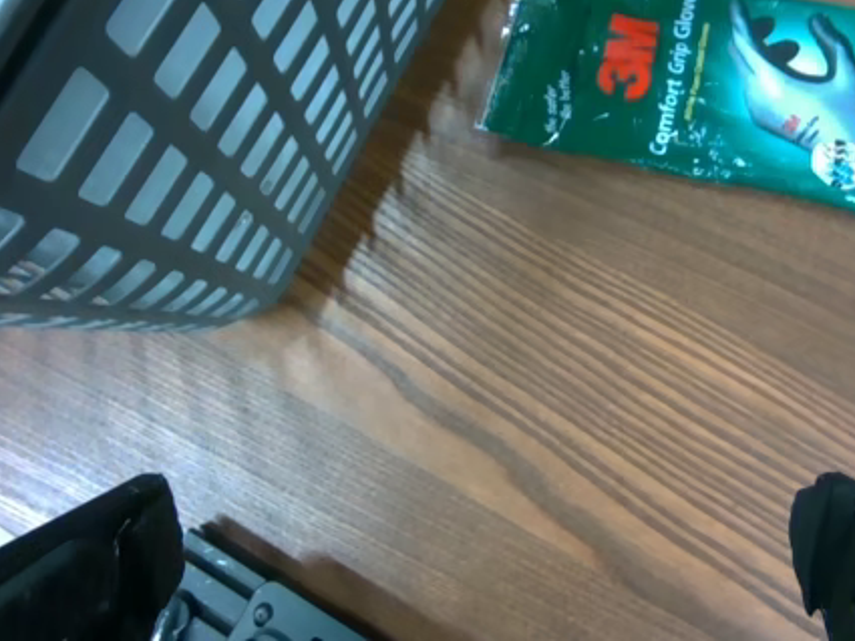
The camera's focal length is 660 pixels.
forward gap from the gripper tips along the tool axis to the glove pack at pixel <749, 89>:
12.7 in
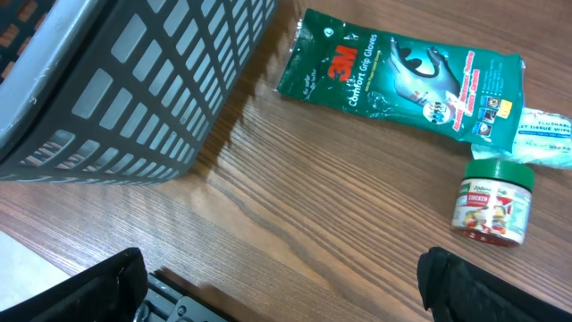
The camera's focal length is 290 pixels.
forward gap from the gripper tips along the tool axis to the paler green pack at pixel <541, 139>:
9.7 in
